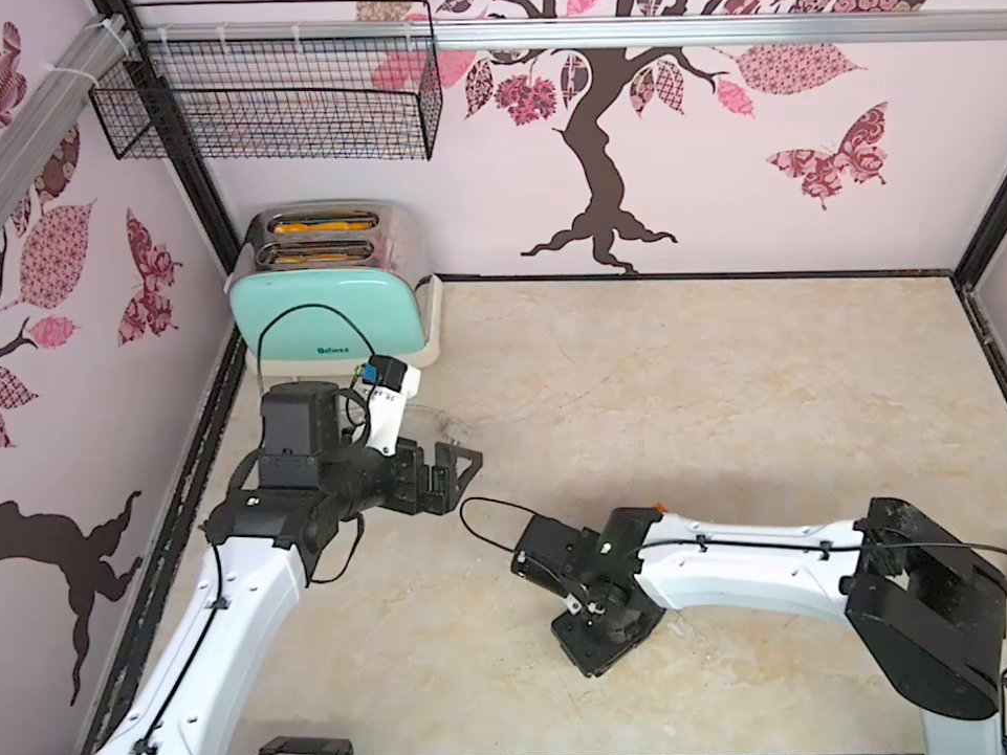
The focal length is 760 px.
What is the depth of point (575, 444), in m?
1.042
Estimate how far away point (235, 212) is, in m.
1.177
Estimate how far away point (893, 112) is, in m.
1.061
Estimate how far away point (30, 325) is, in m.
0.790
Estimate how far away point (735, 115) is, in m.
1.066
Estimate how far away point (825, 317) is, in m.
1.189
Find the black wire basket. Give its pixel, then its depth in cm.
(360, 73), 95.0 cm
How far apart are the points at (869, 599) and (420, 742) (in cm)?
54.6
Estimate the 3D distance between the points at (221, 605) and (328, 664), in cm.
40.5
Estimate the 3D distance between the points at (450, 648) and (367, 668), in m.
0.094
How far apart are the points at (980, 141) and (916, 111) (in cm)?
12.0
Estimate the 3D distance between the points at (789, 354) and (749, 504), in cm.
26.6
